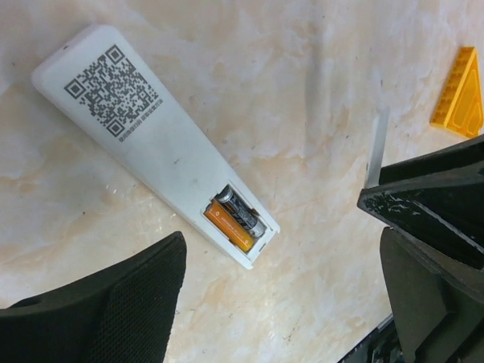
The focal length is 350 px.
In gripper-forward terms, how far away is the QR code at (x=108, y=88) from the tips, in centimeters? 3.5 cm
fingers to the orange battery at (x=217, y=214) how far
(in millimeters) 55 mm
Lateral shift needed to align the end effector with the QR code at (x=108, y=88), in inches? left by 2.7 in
